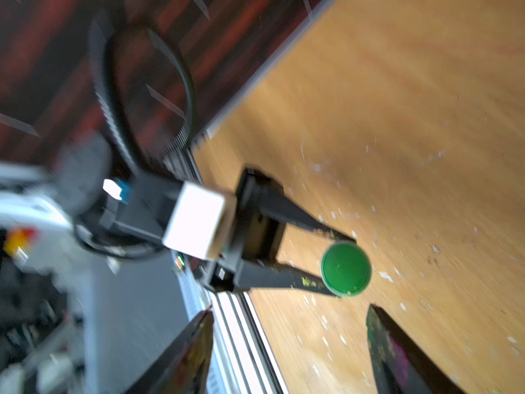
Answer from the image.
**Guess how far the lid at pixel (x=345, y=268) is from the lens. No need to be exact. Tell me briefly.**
Relative to the camera, the lid at pixel (x=345, y=268) sits at a depth of 14 centimetres.

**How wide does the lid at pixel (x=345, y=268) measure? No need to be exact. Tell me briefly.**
The real-world width of the lid at pixel (x=345, y=268) is close to 3 centimetres.

